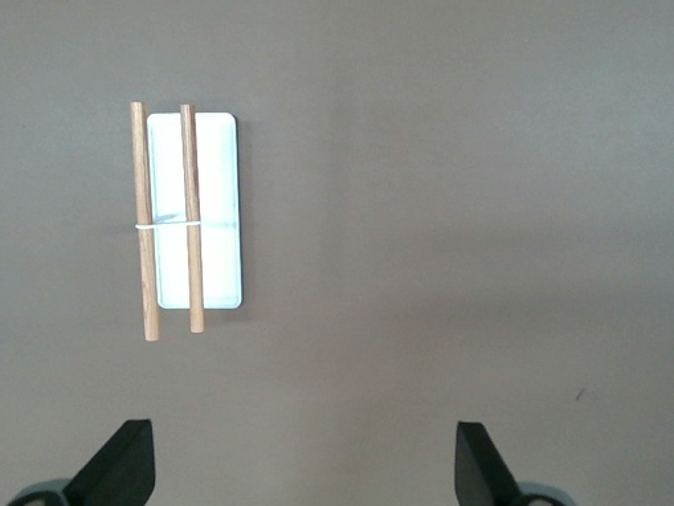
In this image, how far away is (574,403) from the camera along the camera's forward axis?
68.3 cm

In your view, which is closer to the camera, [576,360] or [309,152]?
[309,152]

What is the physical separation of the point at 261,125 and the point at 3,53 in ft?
1.047

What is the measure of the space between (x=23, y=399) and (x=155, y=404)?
0.581 ft

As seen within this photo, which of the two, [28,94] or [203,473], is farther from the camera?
[203,473]

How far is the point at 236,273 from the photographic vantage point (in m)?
0.646

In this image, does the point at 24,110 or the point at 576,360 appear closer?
the point at 24,110

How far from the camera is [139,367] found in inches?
26.42

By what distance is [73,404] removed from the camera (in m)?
0.678

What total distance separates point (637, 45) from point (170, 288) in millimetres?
643

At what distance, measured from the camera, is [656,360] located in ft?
2.213

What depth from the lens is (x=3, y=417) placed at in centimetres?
68.0

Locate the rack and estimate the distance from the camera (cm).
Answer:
[193, 253], 54.8 cm

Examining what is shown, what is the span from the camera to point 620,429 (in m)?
0.689

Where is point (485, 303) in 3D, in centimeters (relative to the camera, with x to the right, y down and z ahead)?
(19.1, 6.6, 66.1)

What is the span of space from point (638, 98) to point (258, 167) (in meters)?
0.473

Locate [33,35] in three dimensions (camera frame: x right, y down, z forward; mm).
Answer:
(-361, -260, 609)

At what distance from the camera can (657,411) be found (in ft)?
2.250
